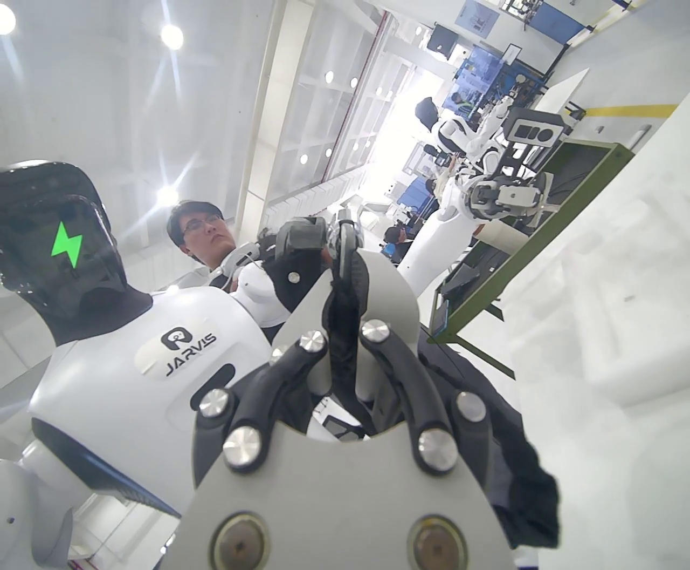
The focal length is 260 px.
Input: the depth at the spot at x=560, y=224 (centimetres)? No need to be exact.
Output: approximately 59 centimetres
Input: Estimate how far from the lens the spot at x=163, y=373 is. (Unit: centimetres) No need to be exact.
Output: approximately 30 centimetres
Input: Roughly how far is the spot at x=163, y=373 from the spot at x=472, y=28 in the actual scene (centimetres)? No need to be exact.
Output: approximately 693 centimetres
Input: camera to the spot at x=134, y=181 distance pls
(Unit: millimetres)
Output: approximately 3742 millimetres
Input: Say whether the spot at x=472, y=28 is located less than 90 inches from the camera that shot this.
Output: no
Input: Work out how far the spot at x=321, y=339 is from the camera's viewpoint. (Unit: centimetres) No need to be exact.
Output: approximately 9 centimetres
